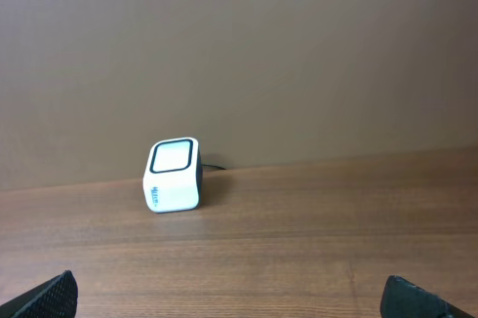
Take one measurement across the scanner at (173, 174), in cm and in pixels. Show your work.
Actual span ≈ 13.0 cm
Opposite edges: (173, 139), (173, 211)
Apparent span = 211 - 139 = 72 px
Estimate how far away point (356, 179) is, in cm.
51.8
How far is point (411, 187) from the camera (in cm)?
47.0
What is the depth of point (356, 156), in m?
0.594
